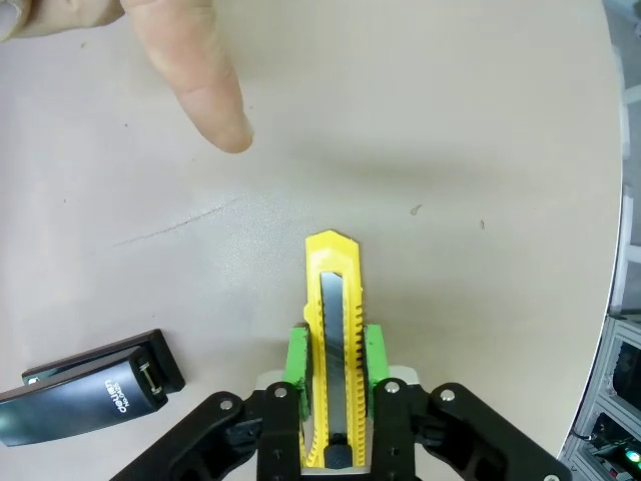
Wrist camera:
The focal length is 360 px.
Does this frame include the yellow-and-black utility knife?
Yes.
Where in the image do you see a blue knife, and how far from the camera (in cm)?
Not found.
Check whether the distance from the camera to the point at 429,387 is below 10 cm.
No.
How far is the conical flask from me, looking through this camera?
Can't see any conical flask.
